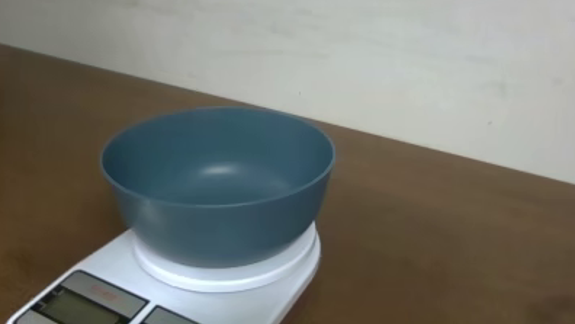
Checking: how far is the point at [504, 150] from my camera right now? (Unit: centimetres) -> 58.1
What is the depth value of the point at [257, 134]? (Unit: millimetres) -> 423
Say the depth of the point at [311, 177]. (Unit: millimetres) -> 376
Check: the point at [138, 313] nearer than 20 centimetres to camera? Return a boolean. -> False
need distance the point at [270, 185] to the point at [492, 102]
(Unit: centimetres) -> 31.8
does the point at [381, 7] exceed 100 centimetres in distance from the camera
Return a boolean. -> False
